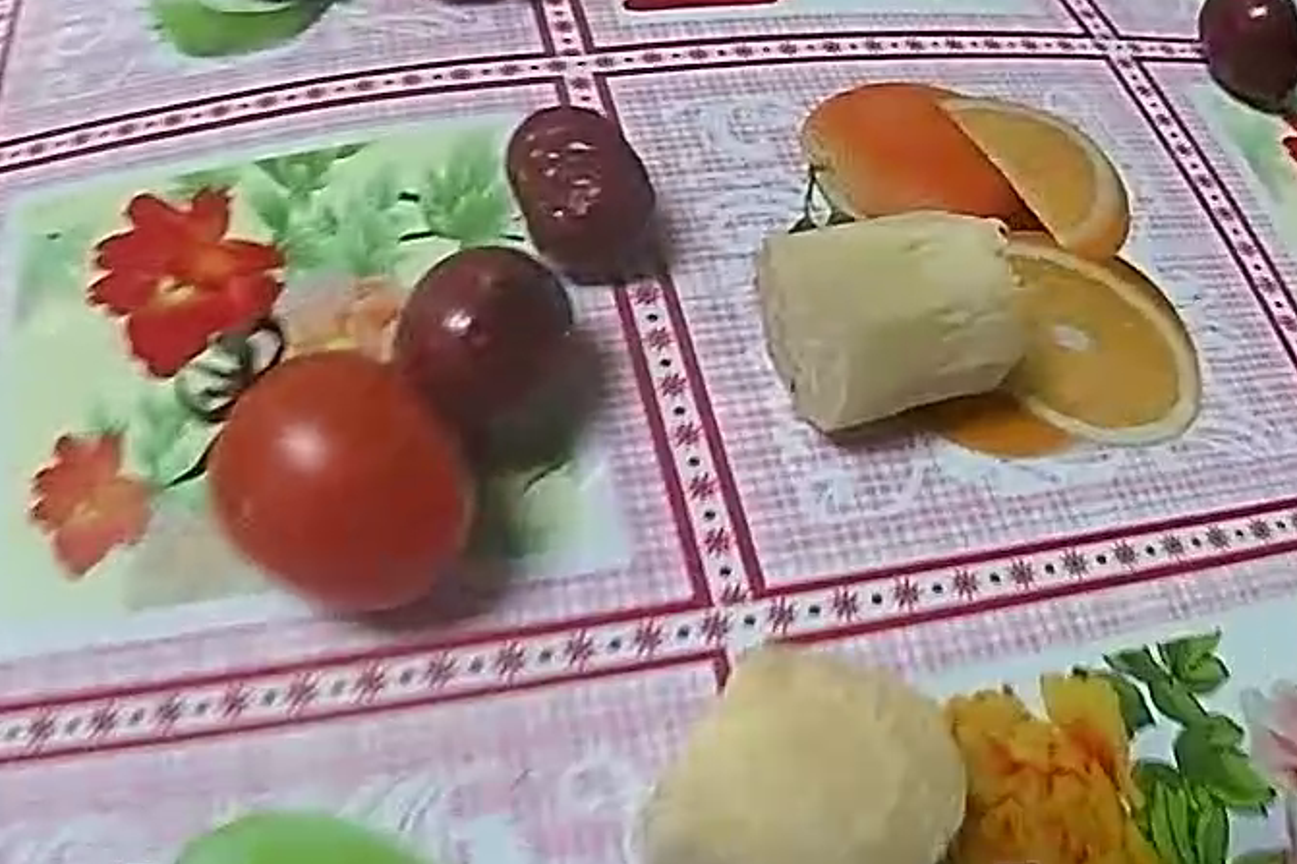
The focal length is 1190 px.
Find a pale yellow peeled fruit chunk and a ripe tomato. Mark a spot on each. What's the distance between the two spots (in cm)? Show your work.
Pale yellow peeled fruit chunk: pixel (814, 795), depth ≈ 12.5 cm
Ripe tomato: pixel (343, 489), depth ≈ 14.2 cm
Offset across the image ≈ 6.3 cm
Depth offset = 14.2 − 12.5 = 1.7 cm
Total distance = √(offset across the image² + depth offset²) = √(6.3² + 1.7²) = 6.5 cm
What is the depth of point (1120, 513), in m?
0.172
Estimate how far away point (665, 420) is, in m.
0.178
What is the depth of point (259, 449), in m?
0.142
